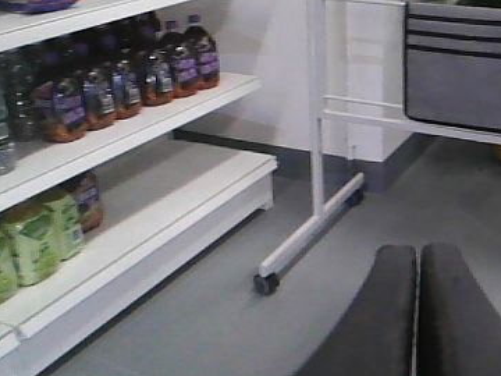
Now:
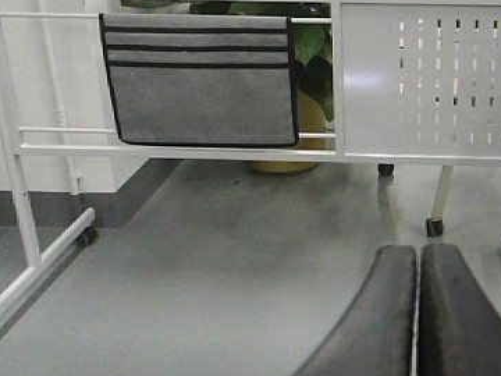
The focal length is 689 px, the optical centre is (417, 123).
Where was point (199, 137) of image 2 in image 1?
[474, 119]
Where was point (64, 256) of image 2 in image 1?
[338, 211]
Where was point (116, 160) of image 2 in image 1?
[386, 133]
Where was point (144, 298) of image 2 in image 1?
hidden
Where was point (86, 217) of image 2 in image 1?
[357, 181]
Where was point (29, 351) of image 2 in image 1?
[312, 286]
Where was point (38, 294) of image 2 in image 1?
[317, 239]
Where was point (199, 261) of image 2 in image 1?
[450, 234]
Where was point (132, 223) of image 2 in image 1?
[391, 191]
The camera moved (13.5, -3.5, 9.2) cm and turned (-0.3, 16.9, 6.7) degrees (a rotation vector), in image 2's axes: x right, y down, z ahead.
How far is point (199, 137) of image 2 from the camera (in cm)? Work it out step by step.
In image 1: (474, 119)
Lens distortion: small
With the camera's turn undone = (474, 119) rotated by (0.3, -16.9, -6.7) degrees = (268, 121)
Parallax in x = 268 − 199 = 69 px
Pixels from centre = 268 − 417 = -149 px
Depth = (focal length × move right − pixels from centre × move ahead) ÷ parallax = (689 × 13.5 − (-149) × 9.2) ÷ 69 = (9301.5 − (-1370.8)) ÷ 69 = 10672.3 ÷ 69 = 154.7 cm
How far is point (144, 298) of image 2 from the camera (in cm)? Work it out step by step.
In image 1: hidden, so can't triangulate
Estimated depth ≈ 173.5 cm
